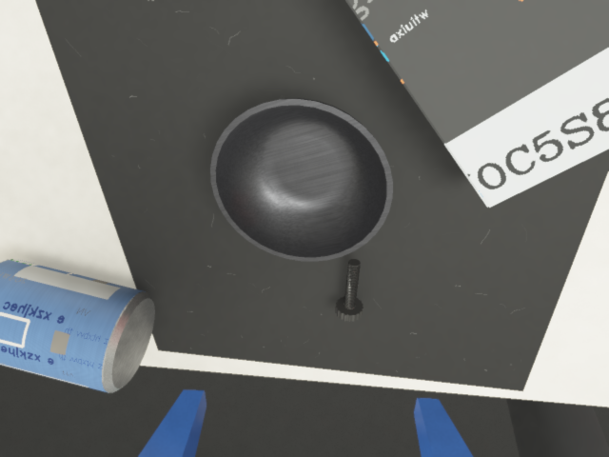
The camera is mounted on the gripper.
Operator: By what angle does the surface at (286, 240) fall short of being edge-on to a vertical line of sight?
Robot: approximately 26 deg
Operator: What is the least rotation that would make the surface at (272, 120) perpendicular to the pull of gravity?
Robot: approximately 44 deg
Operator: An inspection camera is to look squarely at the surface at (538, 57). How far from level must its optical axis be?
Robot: approximately 90 deg
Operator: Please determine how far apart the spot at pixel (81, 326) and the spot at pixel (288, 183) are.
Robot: approximately 16.8 cm
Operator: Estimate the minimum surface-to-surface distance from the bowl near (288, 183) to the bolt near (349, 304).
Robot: approximately 2.5 cm
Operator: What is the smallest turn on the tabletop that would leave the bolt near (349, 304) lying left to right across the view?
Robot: approximately 89 deg
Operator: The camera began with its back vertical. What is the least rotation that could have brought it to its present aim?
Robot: approximately 54 deg
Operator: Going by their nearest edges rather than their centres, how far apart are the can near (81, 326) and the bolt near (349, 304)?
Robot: approximately 13.9 cm
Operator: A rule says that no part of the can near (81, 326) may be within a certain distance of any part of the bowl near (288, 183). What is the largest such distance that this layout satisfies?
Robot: approximately 10.8 cm
